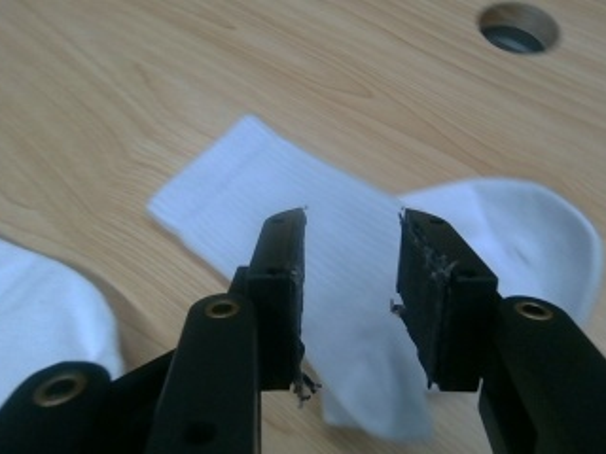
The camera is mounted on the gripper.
1. What's the distance to the spot at pixel (x=320, y=371) from the camera position?
6.3 inches
2. Give an estimate of the distance between the spot at pixel (x=89, y=176) and the spot at pixel (x=320, y=371).
5.7 inches
3. Camera-to-spot at pixel (x=474, y=413) range?
6.0 inches
4. Which object, the spot at pixel (x=89, y=176) or the spot at pixel (x=192, y=21), has more distance to the camera?
The spot at pixel (x=192, y=21)
5. From the camera's point of view, is the spot at pixel (x=338, y=417) or the spot at pixel (x=133, y=190) farther away?
The spot at pixel (x=133, y=190)
6. Depth of the spot at pixel (x=16, y=165) from the viewer?
8.1 inches
